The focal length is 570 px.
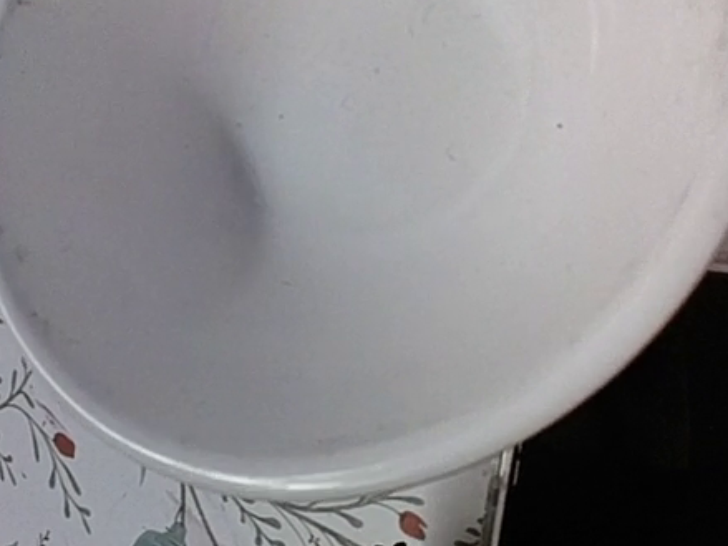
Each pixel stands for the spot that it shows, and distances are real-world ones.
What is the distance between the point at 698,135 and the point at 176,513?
139 mm

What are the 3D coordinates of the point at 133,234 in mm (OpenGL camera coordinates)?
(-40, 7, -93)

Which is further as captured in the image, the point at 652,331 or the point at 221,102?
the point at 221,102

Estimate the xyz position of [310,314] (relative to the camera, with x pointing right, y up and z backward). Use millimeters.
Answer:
(-8, -6, -85)

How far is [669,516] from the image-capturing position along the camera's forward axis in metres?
0.078

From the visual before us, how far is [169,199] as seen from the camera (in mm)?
101

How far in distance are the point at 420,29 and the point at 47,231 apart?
7.4 centimetres

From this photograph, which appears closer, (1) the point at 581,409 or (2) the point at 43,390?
(1) the point at 581,409

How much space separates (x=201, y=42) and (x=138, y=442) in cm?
8.0

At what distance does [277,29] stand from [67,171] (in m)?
0.051

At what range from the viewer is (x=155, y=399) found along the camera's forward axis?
6.7 centimetres

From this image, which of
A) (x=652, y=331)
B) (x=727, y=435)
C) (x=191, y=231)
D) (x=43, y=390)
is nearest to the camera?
(x=652, y=331)

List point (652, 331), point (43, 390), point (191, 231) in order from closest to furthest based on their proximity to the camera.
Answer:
point (652, 331)
point (191, 231)
point (43, 390)

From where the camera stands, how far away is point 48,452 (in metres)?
0.153

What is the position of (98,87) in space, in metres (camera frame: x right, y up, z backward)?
(-0.051, 0.035, -0.096)

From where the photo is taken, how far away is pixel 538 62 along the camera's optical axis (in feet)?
0.274

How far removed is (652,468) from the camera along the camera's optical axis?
7.9 cm

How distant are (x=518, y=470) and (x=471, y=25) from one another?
76 mm

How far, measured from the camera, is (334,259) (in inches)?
3.80

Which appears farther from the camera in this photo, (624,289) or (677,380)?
(677,380)

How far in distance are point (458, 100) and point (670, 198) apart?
0.054 metres

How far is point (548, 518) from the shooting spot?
0.086m

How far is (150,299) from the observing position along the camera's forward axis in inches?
3.39
